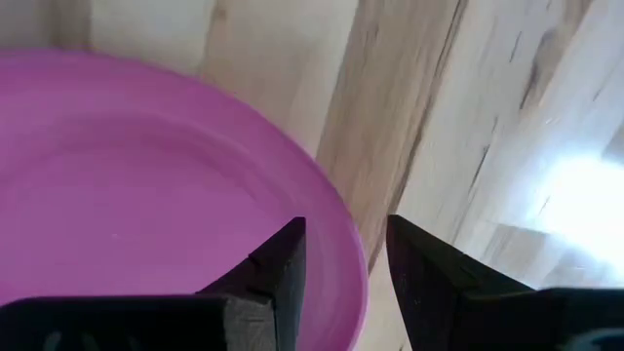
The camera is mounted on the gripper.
Please say distance from gripper finger tip until the pale pink plate near (154, 179). No need to be exact. Write numbers in words. Answer: Eight centimetres
